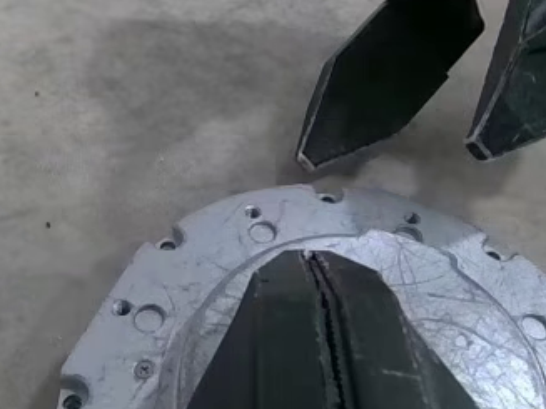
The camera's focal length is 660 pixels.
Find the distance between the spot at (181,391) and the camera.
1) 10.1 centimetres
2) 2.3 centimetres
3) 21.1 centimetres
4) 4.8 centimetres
1) 10.1 centimetres

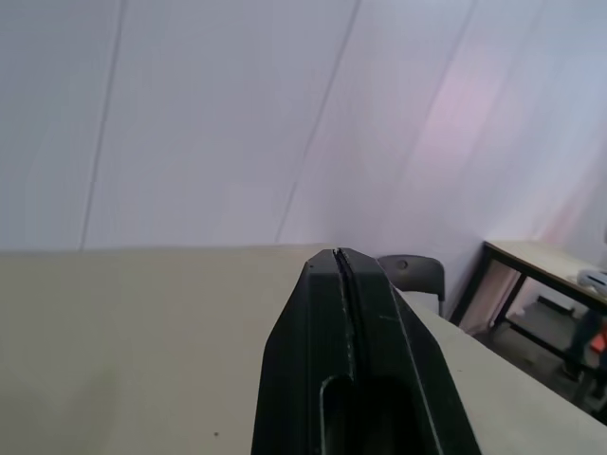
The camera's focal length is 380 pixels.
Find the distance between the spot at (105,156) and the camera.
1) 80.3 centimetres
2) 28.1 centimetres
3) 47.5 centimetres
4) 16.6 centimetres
3) 47.5 centimetres

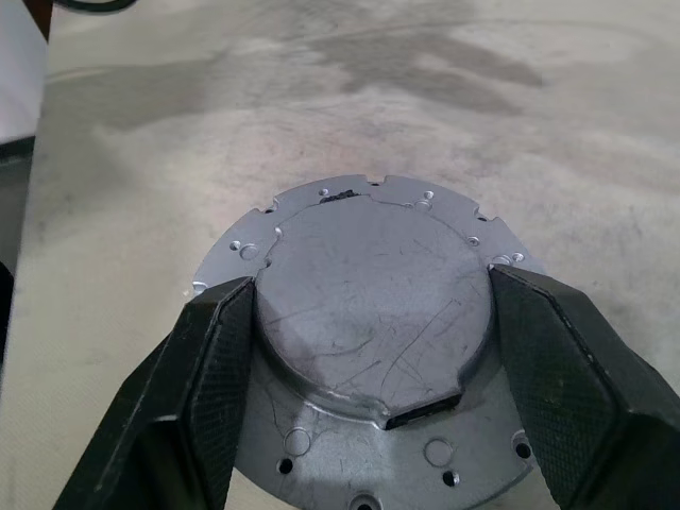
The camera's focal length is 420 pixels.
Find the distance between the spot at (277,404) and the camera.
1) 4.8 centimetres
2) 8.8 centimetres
2) 8.8 centimetres

